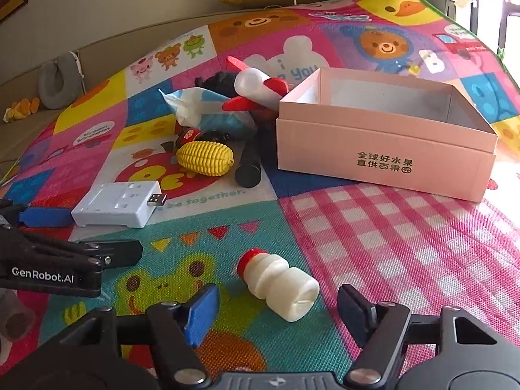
If a hand at the photo's centre retreats from the pink box @ x=409, y=132, does it go left or right?
left
Does the small bottle @ x=289, y=291 fail to be farther from the lens than the toy corn @ x=212, y=159?
yes
Which of the small bottle @ x=289, y=291 or the toy corn @ x=212, y=159 could a straight wire from the camera reach using the shorter length?
the small bottle
